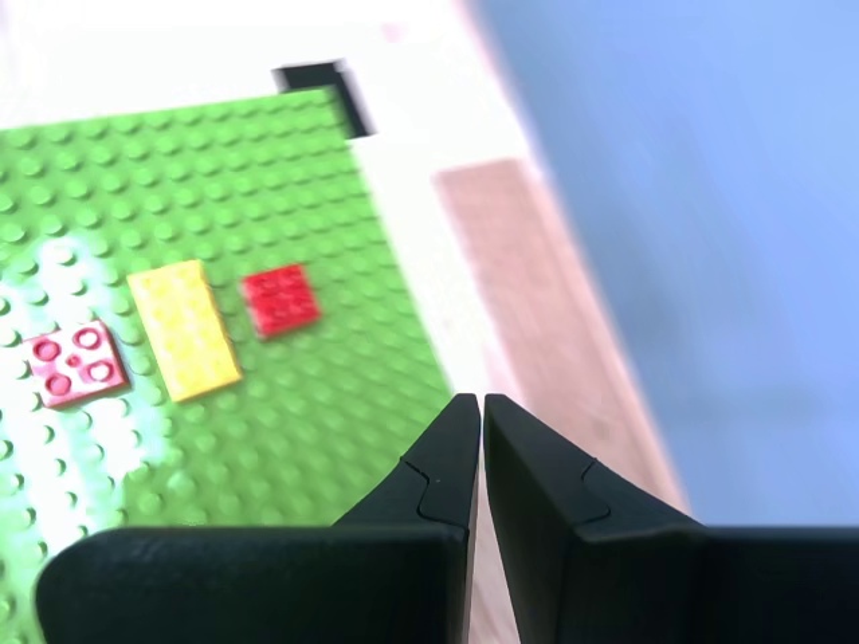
- If I pad the canvas so the baseplate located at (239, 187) ends up centred, which side needs the extra padding, right or left? Format: JSON
- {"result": "left"}
- Suppose the image is mirrored top-to-bottom; is the yellow brick located at (189, 341) then positioned lower in it than the baseplate? Format: JSON
- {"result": "no"}
- With sorted(objs, key=lambda o: o.x), would the baseplate appear after or before a detection at the image's centre column? Format: JSON
- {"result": "before"}
